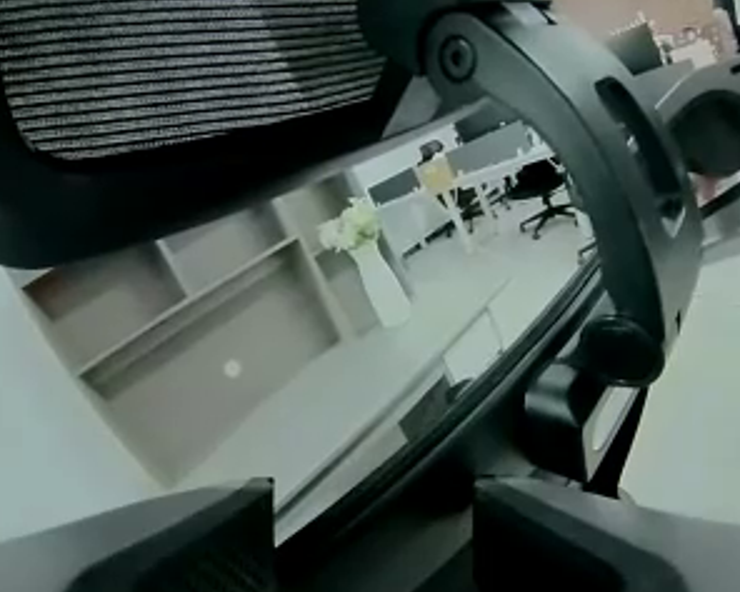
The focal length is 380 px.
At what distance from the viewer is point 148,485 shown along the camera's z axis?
742 millimetres

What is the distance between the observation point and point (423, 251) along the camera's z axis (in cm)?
443.3

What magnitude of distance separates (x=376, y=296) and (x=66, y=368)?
0.765m

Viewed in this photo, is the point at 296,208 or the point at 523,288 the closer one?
the point at 296,208

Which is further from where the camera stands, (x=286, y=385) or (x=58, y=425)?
(x=286, y=385)

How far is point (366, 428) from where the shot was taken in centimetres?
69.7

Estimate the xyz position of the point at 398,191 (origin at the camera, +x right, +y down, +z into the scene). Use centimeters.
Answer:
(31.3, -116.0, 405.8)

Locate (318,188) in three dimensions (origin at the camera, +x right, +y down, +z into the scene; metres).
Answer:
(-0.156, -0.327, 1.118)

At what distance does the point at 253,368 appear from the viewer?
1.012 meters

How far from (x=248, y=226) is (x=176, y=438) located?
58.4 centimetres

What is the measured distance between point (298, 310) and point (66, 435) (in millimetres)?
662

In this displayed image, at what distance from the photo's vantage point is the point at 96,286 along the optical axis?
78.7 centimetres

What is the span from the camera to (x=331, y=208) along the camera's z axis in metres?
1.140

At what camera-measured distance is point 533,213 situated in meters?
3.603

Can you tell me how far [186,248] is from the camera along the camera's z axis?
0.878 meters

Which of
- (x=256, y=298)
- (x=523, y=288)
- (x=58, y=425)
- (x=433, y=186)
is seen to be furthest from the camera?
(x=433, y=186)

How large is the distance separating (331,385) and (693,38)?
9.089 ft

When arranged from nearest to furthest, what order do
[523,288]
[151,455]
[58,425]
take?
[58,425]
[151,455]
[523,288]

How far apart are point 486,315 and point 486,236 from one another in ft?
10.334

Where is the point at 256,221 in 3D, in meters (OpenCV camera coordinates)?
(-0.307, -0.203, 0.988)

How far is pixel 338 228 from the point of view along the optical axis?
963mm

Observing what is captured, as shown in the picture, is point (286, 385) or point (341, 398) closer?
point (341, 398)

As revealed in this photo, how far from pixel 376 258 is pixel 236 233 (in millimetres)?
378
